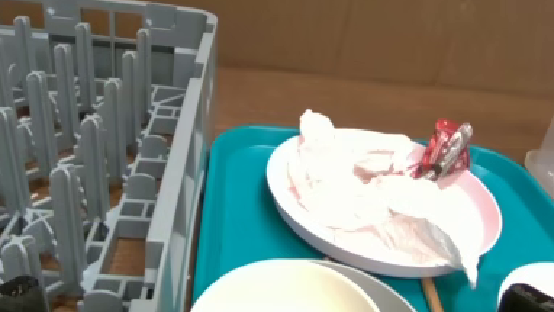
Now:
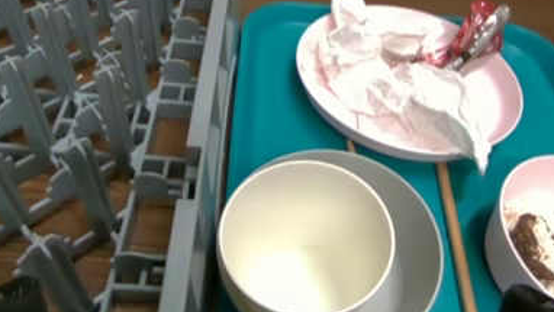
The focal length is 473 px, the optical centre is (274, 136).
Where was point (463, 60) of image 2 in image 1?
[435, 173]
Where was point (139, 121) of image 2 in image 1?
[96, 238]
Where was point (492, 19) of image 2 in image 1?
[457, 135]
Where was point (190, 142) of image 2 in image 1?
[150, 241]
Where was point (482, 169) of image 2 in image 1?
[472, 281]
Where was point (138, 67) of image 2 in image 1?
[100, 182]
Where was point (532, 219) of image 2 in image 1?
out of view
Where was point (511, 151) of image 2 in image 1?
[497, 266]
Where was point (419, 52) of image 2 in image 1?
[391, 169]
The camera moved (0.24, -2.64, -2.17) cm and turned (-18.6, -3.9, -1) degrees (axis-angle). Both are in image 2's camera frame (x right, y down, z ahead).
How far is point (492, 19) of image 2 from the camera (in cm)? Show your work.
Same point in image 1: (457, 135)
Lens distortion: small
Without the rotation = (457, 135) rotated by (18.6, 3.9, 1) degrees = (508, -23)
Disparity in y = -23 − 19 = -42 px
Pixels from centre = -23 − 136 = -159 px
Depth = (focal length × move down − pixels from centre × move ahead) / disparity = (473 × (-2.64) − (-159) × (-2.17)) / (-42) = (-1248.72 − 345.03) / (-42) = -1593.75 / (-42) = 37.9 cm
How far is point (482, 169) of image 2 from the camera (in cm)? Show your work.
Same point in image 1: (472, 281)
Lens distortion: small
Without the rotation = (472, 281) rotated by (18.6, 3.9, 1) degrees = (500, 129)
Disparity in y = 129 − 169 = -40 px
Pixels from centre = 129 − 136 = -7 px
Depth = (focal length × move down − pixels from centre × move ahead) / disparity = (473 × (-2.64) − (-7) × (-2.17)) / (-40) = (-1248.72 − 15.19) / (-40) = -1263.91 / (-40) = 31.6 cm
